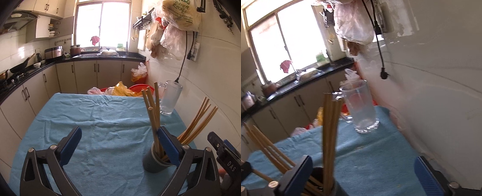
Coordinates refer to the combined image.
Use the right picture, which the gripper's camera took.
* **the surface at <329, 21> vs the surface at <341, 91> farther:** the surface at <329, 21>
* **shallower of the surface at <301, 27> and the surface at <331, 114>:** the surface at <331, 114>
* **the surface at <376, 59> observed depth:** 676mm
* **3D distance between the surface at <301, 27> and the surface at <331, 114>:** 2019mm
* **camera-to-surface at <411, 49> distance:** 349mm
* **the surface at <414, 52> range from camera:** 343mm
